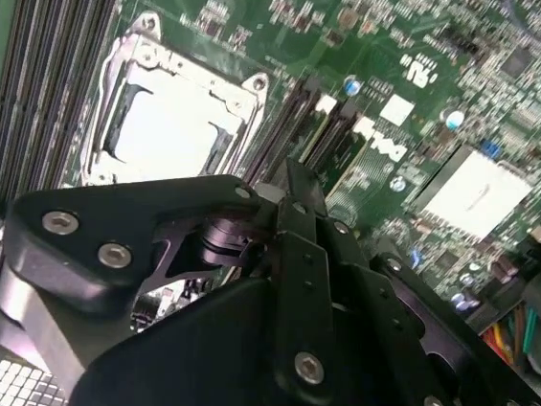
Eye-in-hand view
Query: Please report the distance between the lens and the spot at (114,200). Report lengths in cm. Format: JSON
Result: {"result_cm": 8.7}
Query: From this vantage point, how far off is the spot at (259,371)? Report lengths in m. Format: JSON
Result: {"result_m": 0.067}
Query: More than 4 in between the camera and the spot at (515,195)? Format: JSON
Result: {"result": true}
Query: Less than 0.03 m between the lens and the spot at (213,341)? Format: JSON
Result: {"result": false}
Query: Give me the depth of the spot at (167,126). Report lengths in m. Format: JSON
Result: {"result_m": 0.186}
